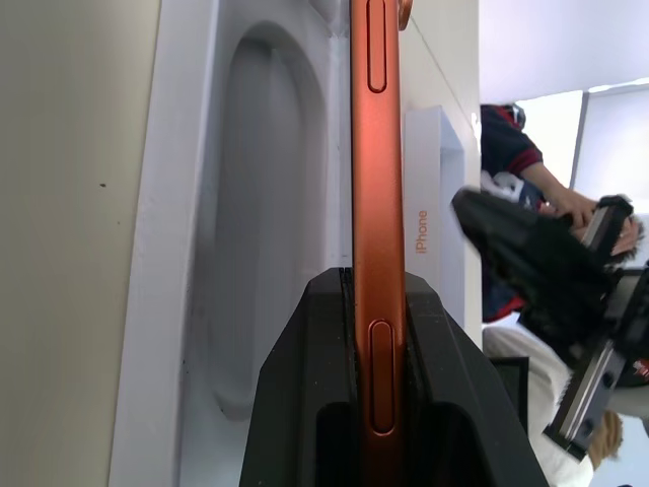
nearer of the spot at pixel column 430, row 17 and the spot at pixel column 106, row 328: spot at pixel column 106, row 328
